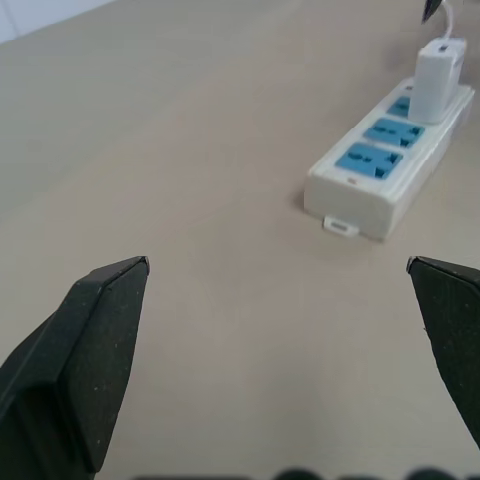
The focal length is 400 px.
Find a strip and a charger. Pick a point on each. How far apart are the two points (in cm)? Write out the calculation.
Strip: pixel (376, 166), depth ≈ 25.0 cm
Charger: pixel (437, 80), depth ≈ 26.7 cm
Offset across the image ≈ 7.9 cm
Depth offset = 26.7 − 25.0 = 1.7 cm
Straight-line distance = √(offset across the image² + depth offset²) = √(7.9² + 1.7²) = 8.1 cm
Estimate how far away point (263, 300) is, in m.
0.223
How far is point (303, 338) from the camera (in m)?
0.199
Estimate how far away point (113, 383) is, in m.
0.075
